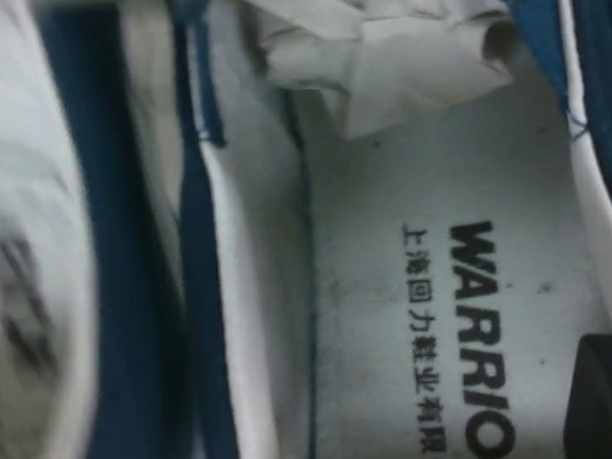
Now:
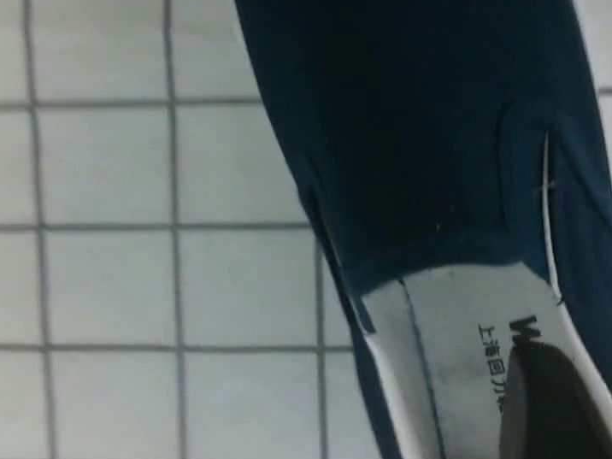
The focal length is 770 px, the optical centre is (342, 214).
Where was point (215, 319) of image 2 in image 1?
out of view
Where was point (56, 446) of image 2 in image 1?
out of view
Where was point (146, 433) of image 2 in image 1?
out of view
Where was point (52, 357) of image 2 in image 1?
out of view
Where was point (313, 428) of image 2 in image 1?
out of view
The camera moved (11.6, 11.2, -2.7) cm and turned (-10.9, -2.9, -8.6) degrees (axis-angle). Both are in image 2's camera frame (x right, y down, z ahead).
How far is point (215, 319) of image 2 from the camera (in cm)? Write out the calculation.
Match in image 1: out of view, so can't triangulate
Depth by eye ≈ 26.1 cm
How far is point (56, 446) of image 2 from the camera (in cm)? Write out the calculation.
Match in image 1: out of view, so can't triangulate
Depth by eye ≈ 27.2 cm
